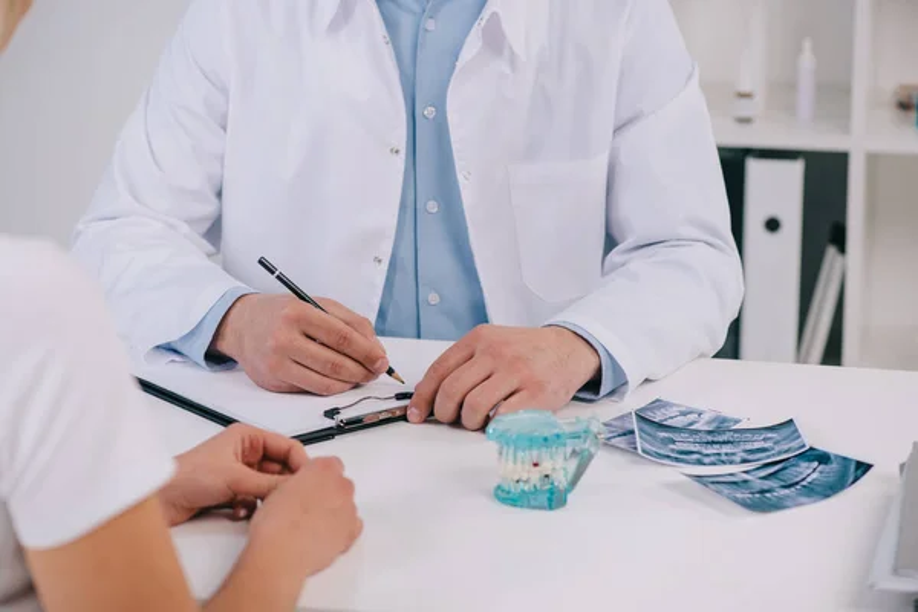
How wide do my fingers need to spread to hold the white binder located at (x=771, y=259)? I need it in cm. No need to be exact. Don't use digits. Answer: eight centimetres
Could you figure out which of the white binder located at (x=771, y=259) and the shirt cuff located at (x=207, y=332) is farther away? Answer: the white binder
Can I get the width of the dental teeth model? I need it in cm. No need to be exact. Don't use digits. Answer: eight centimetres
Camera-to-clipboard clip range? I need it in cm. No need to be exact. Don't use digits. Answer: one hundred sixty-eight centimetres
